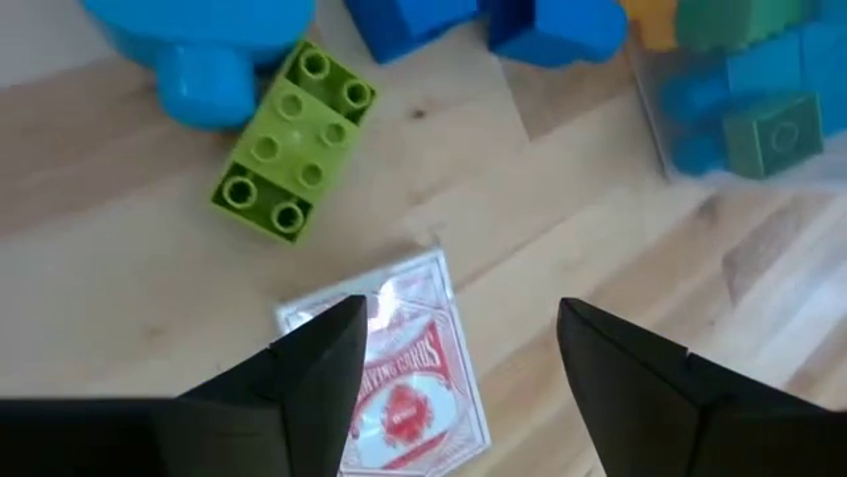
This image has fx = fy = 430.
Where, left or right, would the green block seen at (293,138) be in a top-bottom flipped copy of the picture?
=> left
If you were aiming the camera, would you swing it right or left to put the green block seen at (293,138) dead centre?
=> left
